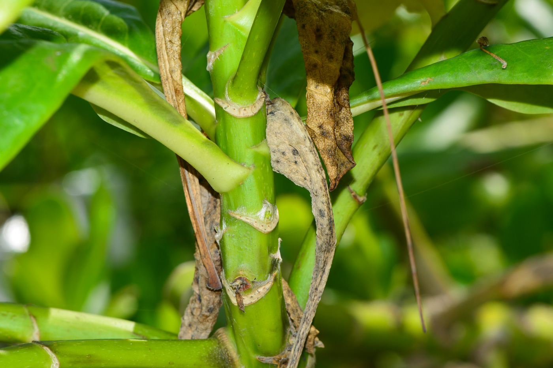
<question>how far past the thin brown stalk located at (396, 178) is the papery brown leaf sheath located at (202, 293), depth-wise
A: 1.2 centimetres
B: 0.7 centimetres
C: 4.1 centimetres
D: 2.2 centimetres</question>
<answer>D: 2.2 centimetres</answer>
<question>how far behind the surface at (101, 84), depth-wise, is the surface at (542, 100)?
A: 3.6 centimetres
B: 2.0 centimetres
C: 6.5 centimetres</question>
<answer>A: 3.6 centimetres</answer>
<question>Work out how far the surface at (148, 105) is from the camera's viewpoint.
A: 10.6 centimetres
B: 23.0 centimetres
C: 15.6 centimetres</question>
<answer>A: 10.6 centimetres</answer>
<question>Has the surface at (383, 7) got more than 30 centimetres of space between it and the camera?
A: Yes
B: No</question>
<answer>B: No</answer>
